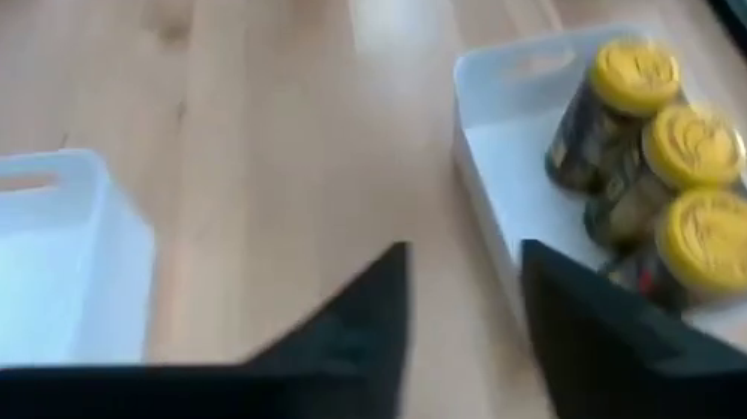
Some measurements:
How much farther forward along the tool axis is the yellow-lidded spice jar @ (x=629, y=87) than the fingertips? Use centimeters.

16.1 cm

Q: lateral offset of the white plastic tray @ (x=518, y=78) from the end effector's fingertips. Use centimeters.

right 6.0 cm

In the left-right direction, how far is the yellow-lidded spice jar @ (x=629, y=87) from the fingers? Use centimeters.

right 10.1 cm

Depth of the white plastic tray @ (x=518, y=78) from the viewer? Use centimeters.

33.9 cm

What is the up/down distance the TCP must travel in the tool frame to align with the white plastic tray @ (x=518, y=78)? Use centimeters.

up 0.4 cm

